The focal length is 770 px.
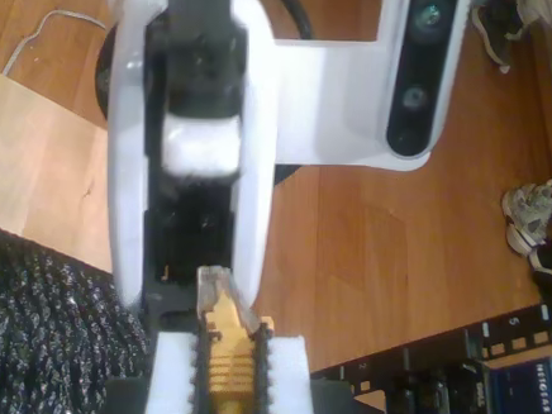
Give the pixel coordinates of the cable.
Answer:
(227, 396)

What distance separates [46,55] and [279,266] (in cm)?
85.9

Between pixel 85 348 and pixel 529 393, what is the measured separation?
0.975ft

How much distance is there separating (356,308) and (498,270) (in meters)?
0.993

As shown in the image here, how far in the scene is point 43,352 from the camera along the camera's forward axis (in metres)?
0.501

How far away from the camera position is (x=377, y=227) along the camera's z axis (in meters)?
2.651

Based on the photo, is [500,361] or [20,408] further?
[500,361]

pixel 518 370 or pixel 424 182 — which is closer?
pixel 518 370

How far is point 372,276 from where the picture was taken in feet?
8.275

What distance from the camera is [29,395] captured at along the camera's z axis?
0.486m

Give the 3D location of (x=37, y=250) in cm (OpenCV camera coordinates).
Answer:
(-16.3, 3.0, 52.3)

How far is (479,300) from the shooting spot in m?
2.964

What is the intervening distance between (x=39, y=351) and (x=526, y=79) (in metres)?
4.009

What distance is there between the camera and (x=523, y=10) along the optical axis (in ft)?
14.562

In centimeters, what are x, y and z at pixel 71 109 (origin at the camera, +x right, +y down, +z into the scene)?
(-51.9, -24.8, 193.3)

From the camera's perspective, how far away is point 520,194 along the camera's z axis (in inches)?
134.81

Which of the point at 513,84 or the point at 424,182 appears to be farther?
the point at 513,84

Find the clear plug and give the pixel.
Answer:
(219,291)

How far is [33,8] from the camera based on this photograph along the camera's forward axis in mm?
1954
